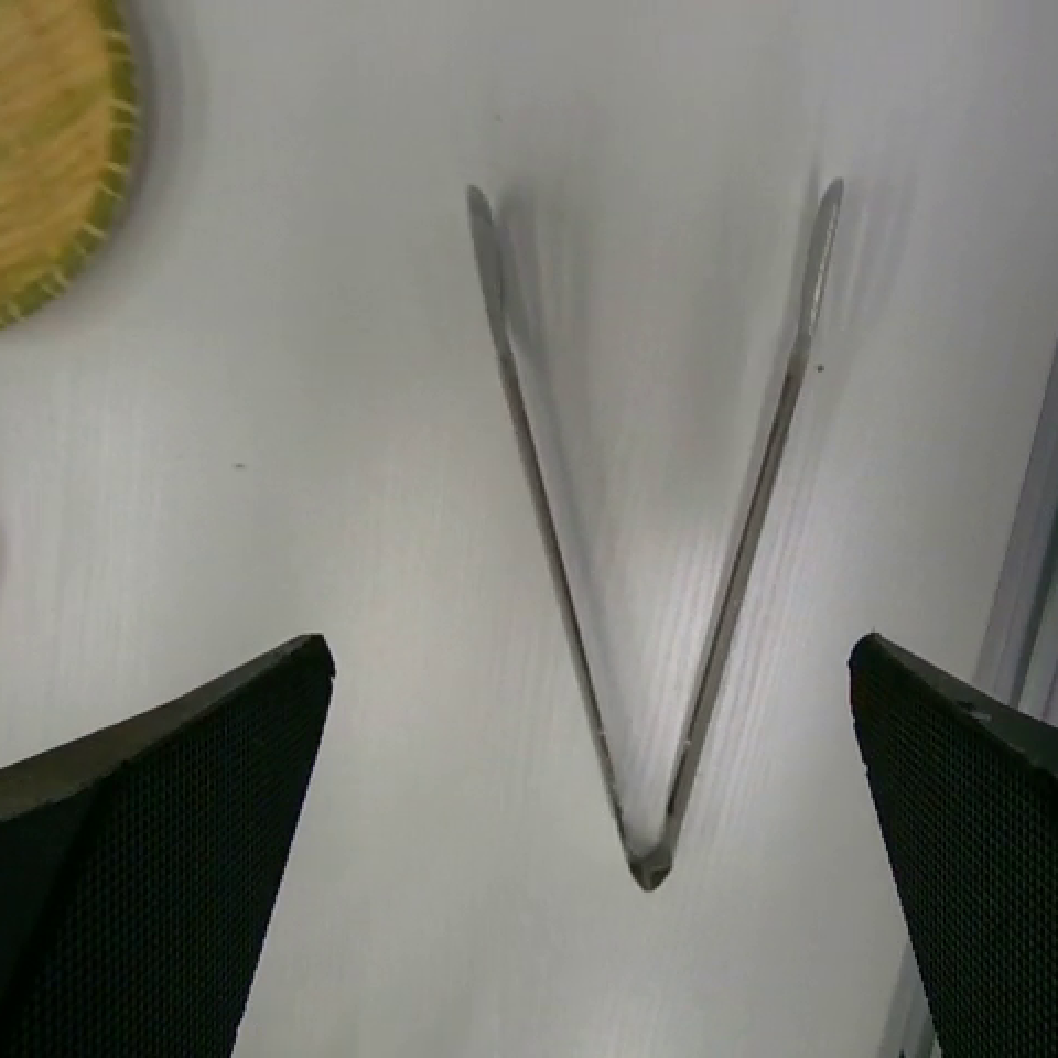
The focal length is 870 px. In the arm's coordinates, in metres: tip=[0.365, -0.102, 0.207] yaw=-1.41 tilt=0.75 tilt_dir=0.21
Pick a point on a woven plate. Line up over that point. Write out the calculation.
Woven plate: at (16, 87)
Going straight down, the gripper lands at: (608, 525)
Offset right in the image ≈ -0.220 m
Offset up in the image ≈ 0.160 m
Image right, in the arm's axes = (cos(yaw), sin(yaw)) = (cos(-1.41), sin(-1.41)) = (0.160, -0.987)
Image up, in the arm's axes = (-sin(yaw), cos(yaw)) = (0.987, 0.160)
Move = offset right · image right + offset up · image up = -0.220 · (0.160, -0.987) + 0.160 · (0.987, 0.160) = (0.123, 0.243) m
New position = tip + move = (0.365, -0.102) + (0.123, 0.243) = (0.488, 0.141) m
Length of the move = √(0.123² + 0.243²) = 0.272 m
Lined up already (within 0.02 m)? 0.272 ≥ 0.02, so no
